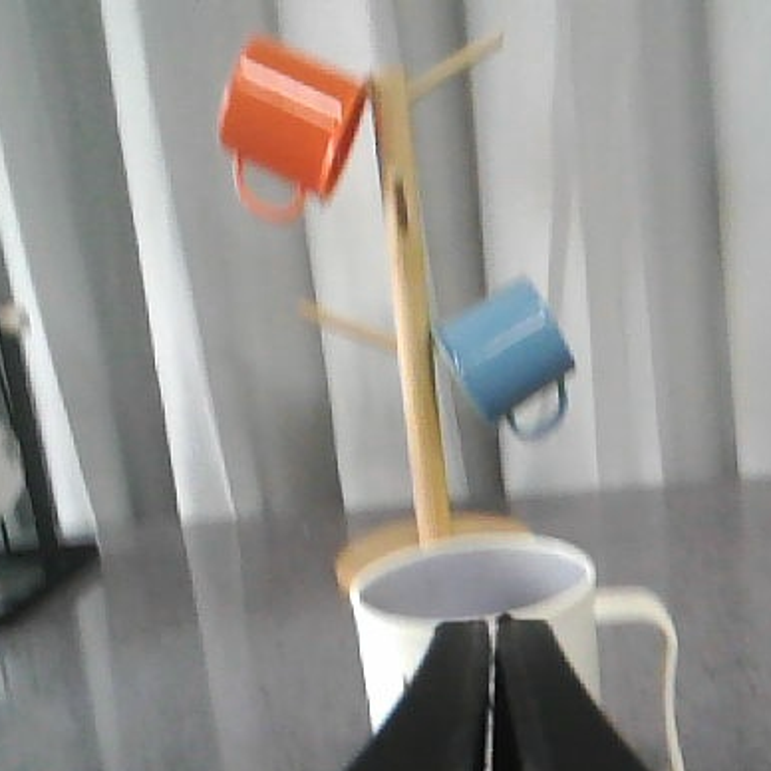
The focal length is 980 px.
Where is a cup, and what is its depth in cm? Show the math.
Pixel: (289, 108)
Endpoints: (221, 109), (344, 160)
Span in pixels = √((344 - 221)² + (160 - 109)²) = 133 px
Real span ≈ 7.2 cm
Depth = focal length × real span / span in pixels = 980 × 7.2 / 133 = 53.1 cm
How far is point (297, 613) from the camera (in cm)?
57.9
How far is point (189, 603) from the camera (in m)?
0.61
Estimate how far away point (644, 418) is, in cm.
76.2
